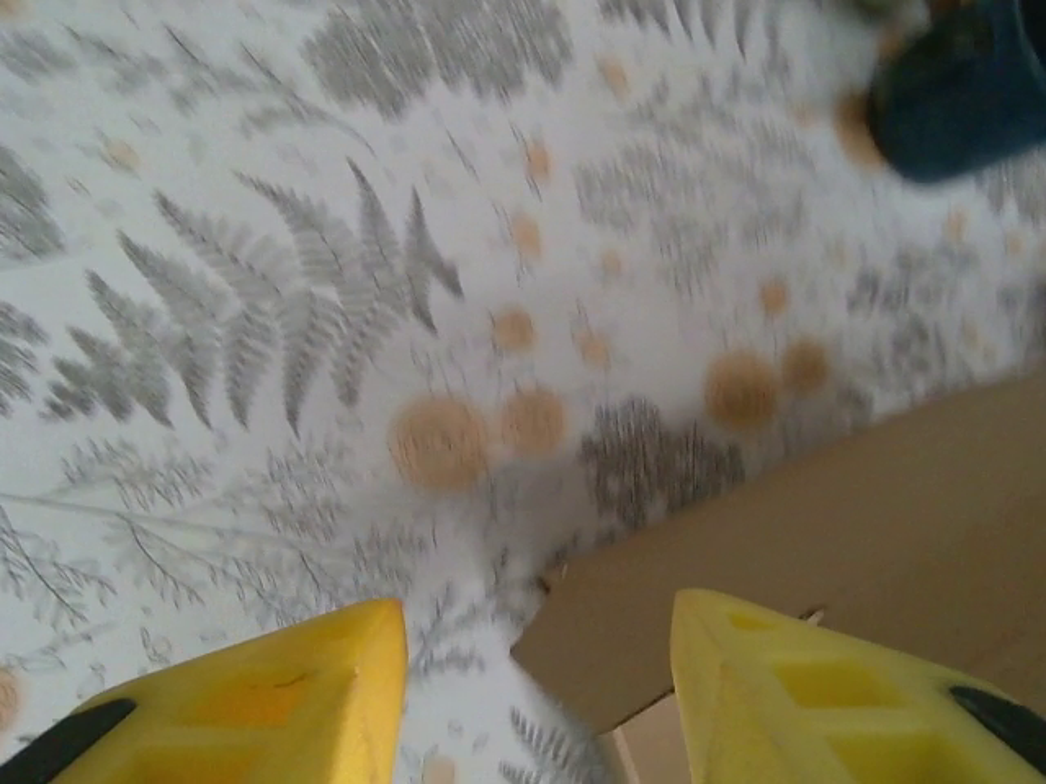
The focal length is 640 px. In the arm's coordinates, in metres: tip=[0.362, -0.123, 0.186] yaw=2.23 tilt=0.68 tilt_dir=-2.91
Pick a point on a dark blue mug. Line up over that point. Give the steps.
Dark blue mug: pixel (956, 105)
Where the gripper would land: (402, 545)
Offset right in the image ≈ 0.252 m
Offset up in the image ≈ 0.201 m
Image right, in the arm's axes = (cos(yaw), sin(yaw)) = (cos(2.23), sin(2.23)) = (-0.612, 0.790)
Image up, in the arm's axes = (-sin(yaw), cos(yaw)) = (-0.790, -0.612)
Move = offset right × image right + offset up × image up = 0.252 × (-0.612, 0.790) + 0.201 × (-0.790, -0.612) = (-0.313, 0.076) m
Target = tip + move = (0.362, -0.123) + (-0.313, 0.076) = (0.049, -0.047) m
Length of the move = √((-0.313)² + 0.076²) = 0.322 m
Lined up before moving (within 0.02 m)? 0.322 ≥ 0.02, so no
